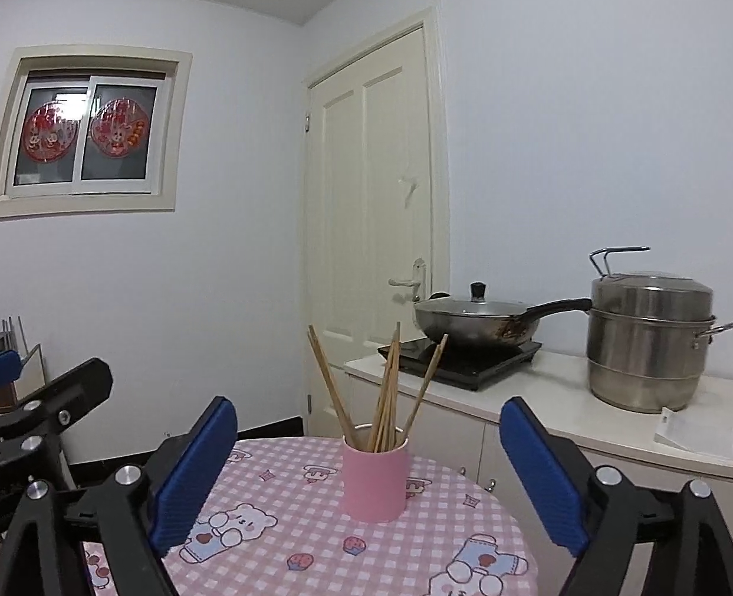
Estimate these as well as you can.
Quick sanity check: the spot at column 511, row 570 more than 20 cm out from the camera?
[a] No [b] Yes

[b]

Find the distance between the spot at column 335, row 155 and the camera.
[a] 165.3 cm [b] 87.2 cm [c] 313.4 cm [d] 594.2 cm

[a]

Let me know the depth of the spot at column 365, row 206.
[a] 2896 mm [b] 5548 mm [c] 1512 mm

[c]

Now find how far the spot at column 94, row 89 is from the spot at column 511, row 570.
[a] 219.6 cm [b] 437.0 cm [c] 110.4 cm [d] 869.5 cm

[a]

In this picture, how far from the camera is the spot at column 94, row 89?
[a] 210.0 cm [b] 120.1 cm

[b]

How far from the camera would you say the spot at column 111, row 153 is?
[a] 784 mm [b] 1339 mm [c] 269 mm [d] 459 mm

[b]

